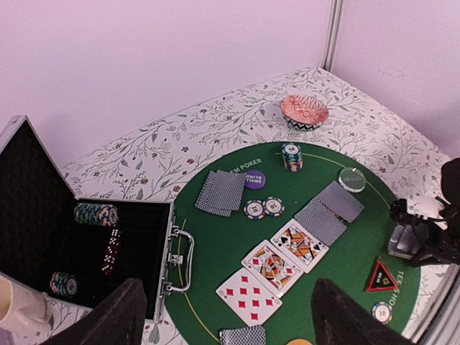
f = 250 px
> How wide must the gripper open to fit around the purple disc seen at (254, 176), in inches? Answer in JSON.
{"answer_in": 1.5}
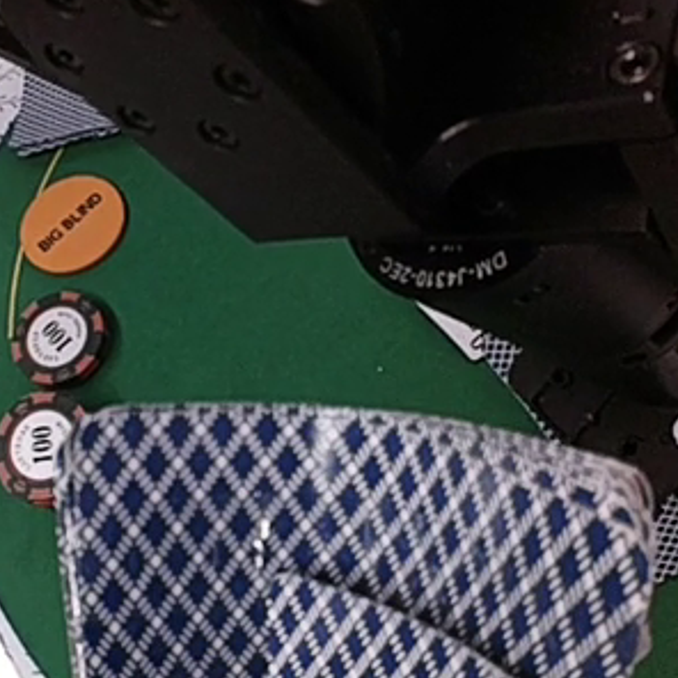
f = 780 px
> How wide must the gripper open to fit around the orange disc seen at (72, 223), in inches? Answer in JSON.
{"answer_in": 1.9}
